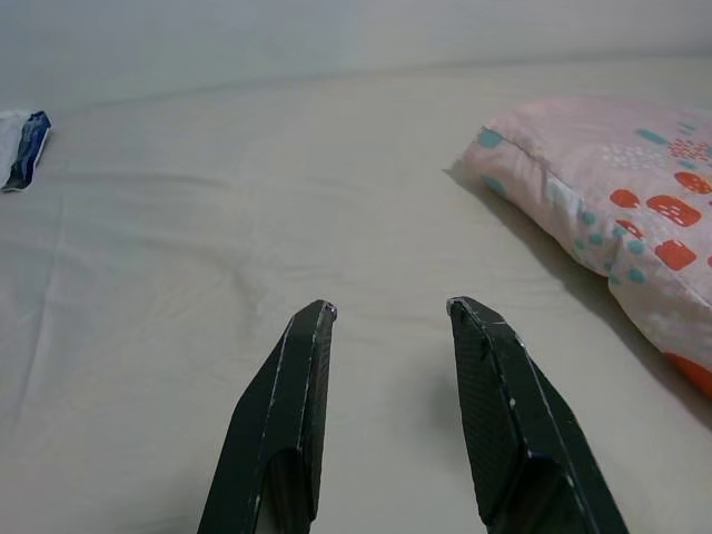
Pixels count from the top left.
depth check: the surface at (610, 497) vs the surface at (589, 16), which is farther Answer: surface at (589, 16)
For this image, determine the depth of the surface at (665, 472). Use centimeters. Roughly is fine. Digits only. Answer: 38
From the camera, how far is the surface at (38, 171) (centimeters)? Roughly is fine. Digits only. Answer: 71
